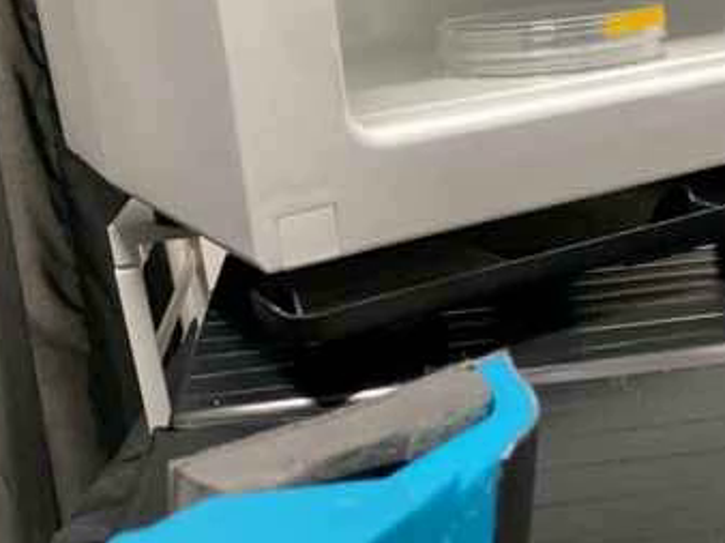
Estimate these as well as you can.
Guess how far the petri dish at (554, 37) is from the lens. 15.9 inches
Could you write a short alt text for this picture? A blue and grey gripper in front of a white machine with a clear round dish in its opening.
Is the point at (269, 54) at a shallower depth than the point at (412, 39)? True or false? true
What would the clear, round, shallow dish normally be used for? Growing cell or microbe cultures
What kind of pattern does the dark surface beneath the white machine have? It has long parallel ridges or lines running across it.
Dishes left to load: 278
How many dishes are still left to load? 278 dishes
